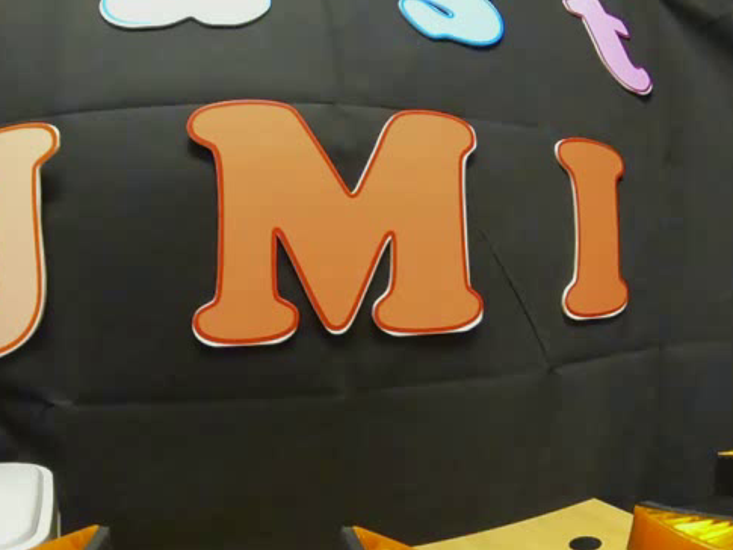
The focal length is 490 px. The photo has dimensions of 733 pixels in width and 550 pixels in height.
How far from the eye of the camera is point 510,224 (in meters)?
0.662

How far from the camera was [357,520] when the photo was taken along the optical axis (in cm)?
62.5

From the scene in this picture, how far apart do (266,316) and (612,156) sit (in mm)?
628

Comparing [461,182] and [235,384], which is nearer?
[235,384]

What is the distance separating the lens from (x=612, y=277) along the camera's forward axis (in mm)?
703

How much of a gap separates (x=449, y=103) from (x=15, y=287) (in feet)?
2.096

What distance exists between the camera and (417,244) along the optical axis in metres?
0.603

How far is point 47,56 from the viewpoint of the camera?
50.4 centimetres

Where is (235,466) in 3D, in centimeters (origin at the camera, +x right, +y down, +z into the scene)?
(-15.8, 27.9, 55.9)

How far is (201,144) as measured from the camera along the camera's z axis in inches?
20.82

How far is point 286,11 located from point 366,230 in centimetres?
38.4

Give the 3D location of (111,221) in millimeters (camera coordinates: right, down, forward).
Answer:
(-291, -76, 501)

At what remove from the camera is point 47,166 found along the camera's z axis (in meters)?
0.479

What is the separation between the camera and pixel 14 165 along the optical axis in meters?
0.454

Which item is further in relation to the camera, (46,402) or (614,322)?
(614,322)

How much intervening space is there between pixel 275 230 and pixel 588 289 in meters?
0.474

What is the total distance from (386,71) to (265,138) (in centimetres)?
22.0

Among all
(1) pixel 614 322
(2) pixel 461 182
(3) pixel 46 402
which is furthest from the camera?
(1) pixel 614 322

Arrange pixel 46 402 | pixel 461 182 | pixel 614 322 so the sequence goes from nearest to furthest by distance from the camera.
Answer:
pixel 46 402 < pixel 461 182 < pixel 614 322

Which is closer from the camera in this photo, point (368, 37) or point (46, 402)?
point (46, 402)

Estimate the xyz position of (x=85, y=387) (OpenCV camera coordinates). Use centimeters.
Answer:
(-33.0, 15.4, 49.1)

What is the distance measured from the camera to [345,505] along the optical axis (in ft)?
2.022

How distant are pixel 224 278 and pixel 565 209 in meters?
0.505
